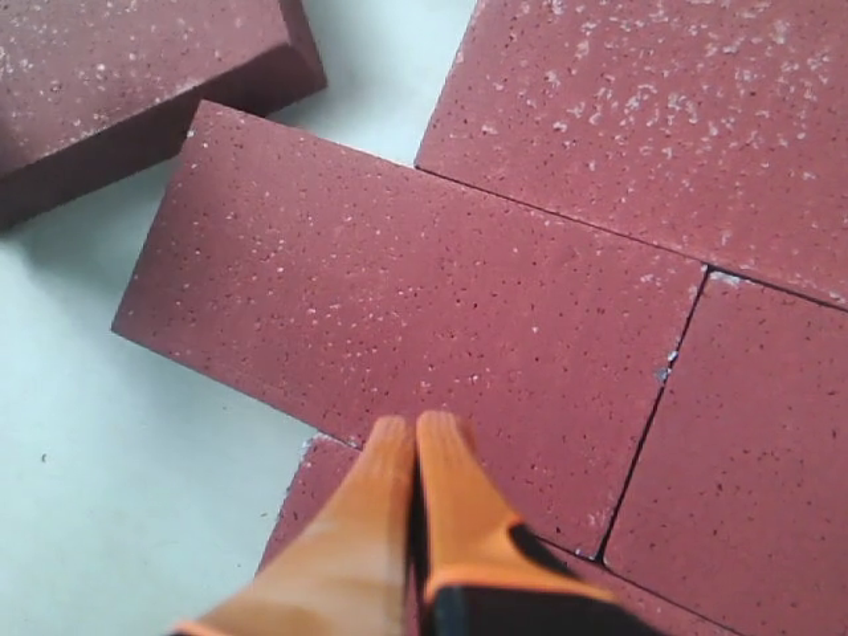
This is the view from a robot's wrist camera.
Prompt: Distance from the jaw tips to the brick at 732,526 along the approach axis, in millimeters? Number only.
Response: 88

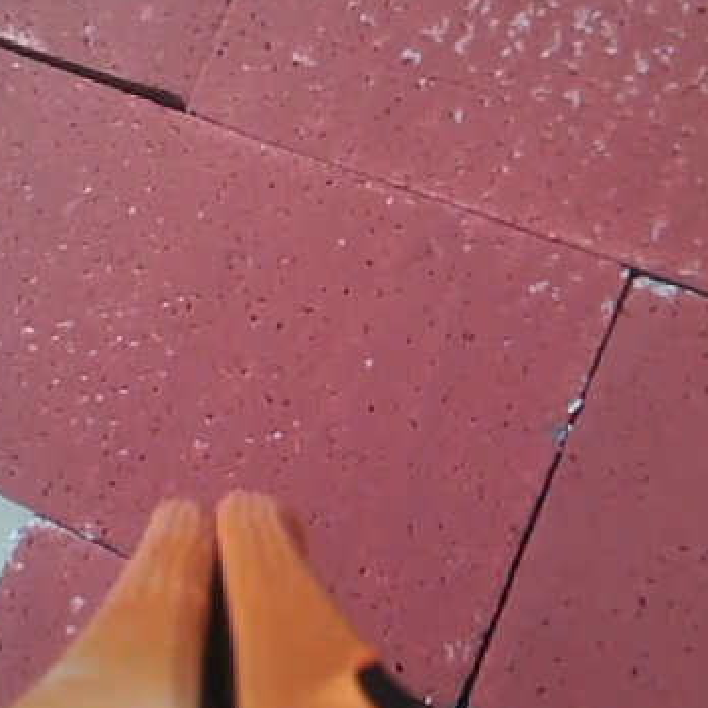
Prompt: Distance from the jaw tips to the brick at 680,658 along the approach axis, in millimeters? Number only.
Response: 91

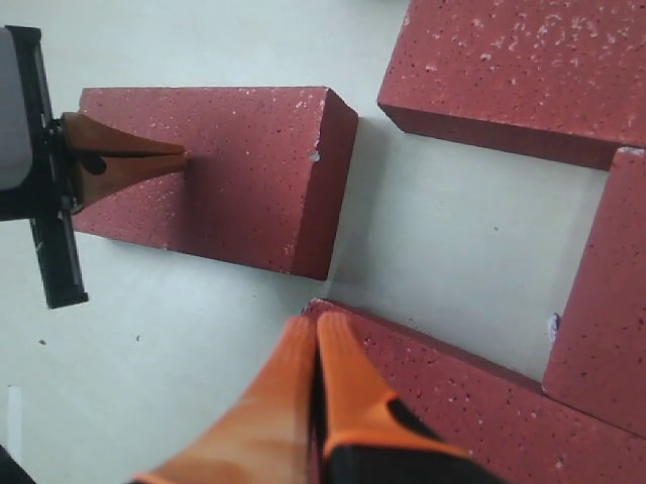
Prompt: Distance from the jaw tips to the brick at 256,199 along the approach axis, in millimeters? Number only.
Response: 189

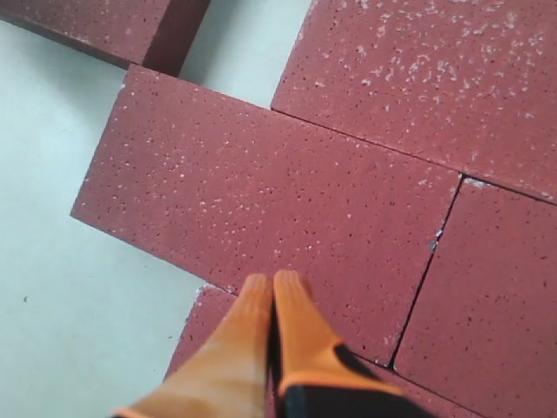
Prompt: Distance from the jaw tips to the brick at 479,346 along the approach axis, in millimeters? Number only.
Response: 89

